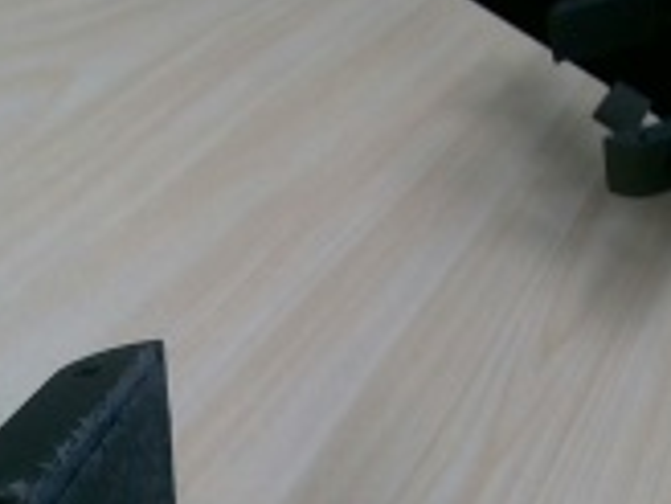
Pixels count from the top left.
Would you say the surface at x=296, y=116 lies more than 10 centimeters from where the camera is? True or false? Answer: True.
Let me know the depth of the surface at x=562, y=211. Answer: 33.6 centimeters.
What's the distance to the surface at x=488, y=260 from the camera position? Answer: 29.8 centimeters.
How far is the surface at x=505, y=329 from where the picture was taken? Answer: 27.4 centimeters.
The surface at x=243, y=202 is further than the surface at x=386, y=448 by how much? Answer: 5.1 centimeters.
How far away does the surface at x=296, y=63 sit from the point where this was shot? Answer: 34.5 centimeters.
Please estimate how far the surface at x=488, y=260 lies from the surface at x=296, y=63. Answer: 10.9 centimeters.
